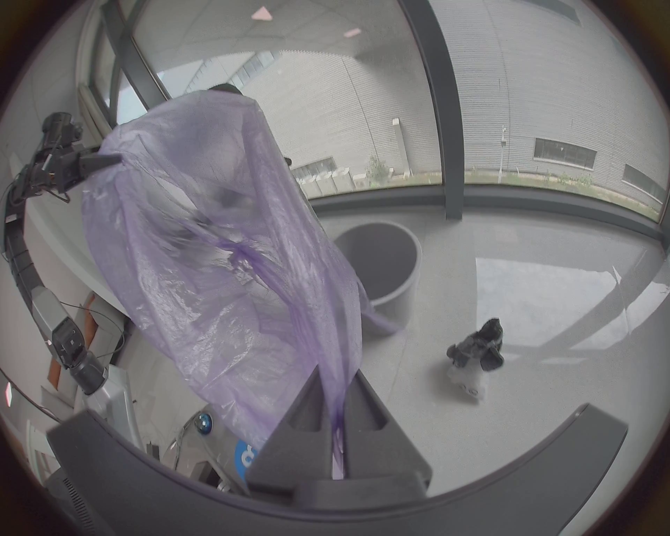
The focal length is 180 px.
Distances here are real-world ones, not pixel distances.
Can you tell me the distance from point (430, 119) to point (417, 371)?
0.822 meters

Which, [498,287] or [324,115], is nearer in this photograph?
[498,287]

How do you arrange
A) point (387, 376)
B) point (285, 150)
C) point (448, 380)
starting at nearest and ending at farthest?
point (448, 380) → point (387, 376) → point (285, 150)

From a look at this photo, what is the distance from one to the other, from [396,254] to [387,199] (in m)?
0.451

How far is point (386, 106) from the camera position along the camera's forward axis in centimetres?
52.8

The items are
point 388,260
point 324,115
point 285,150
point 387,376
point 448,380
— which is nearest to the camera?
point 448,380

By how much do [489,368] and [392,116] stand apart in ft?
2.706

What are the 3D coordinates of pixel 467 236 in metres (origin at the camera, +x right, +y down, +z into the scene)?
(0.474, -0.116, 0.554)

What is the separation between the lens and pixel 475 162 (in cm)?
52.4

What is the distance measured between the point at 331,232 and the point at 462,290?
2.016 feet

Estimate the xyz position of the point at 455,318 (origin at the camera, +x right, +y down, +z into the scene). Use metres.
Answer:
(0.323, 0.134, 0.420)

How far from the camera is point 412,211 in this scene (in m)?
0.747

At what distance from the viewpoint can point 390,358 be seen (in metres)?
0.429

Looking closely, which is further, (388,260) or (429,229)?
(429,229)

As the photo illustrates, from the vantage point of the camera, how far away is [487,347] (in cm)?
23.6

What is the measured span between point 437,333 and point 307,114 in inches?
38.50

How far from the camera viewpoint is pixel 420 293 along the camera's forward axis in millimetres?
509

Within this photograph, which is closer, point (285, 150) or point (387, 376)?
point (387, 376)

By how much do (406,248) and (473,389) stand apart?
0.347 m

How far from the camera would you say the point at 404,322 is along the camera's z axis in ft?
1.439

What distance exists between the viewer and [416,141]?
591 millimetres

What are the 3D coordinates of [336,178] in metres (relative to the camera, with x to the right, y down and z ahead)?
(0.012, -0.473, 0.888)

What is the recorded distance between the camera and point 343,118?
0.630 m
